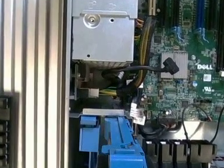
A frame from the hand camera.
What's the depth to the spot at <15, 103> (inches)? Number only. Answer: 15.7
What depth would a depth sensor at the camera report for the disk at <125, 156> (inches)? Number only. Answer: 4.7
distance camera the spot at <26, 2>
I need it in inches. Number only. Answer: 15.7
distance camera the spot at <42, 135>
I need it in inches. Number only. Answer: 15.7
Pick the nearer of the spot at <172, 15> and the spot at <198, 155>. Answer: spot at <198, 155>
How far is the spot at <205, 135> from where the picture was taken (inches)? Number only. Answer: 15.7
